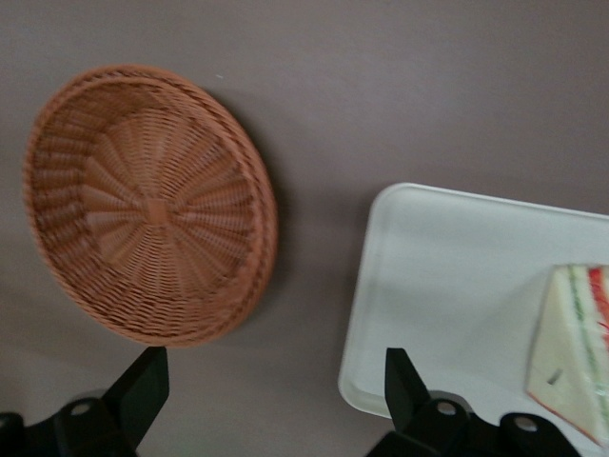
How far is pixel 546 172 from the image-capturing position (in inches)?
13.08

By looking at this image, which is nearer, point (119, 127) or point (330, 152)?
point (330, 152)

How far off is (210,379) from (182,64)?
37.8 centimetres

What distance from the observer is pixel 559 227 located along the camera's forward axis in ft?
1.117

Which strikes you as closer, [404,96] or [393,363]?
[393,363]

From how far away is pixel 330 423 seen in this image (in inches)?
17.84

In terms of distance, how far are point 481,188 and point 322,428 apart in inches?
13.37

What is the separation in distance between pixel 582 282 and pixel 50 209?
561 millimetres

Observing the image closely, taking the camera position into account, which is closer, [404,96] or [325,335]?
[404,96]

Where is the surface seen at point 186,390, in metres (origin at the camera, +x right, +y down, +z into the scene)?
(-0.161, 0.211, 0.492)

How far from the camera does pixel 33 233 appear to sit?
412 mm

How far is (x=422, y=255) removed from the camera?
0.375 metres

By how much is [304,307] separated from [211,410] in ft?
0.687

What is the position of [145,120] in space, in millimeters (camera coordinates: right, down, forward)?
(-174, -121, 394)

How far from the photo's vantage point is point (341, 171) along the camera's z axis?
37.3cm

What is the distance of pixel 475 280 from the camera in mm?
369

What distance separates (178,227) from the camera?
420 millimetres

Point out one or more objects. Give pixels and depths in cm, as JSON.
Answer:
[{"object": "sandwich", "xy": [572, 352], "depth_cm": 36.0}, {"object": "basket", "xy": [144, 205], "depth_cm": 42.4}, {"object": "tray", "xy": [420, 287], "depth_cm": 38.4}]
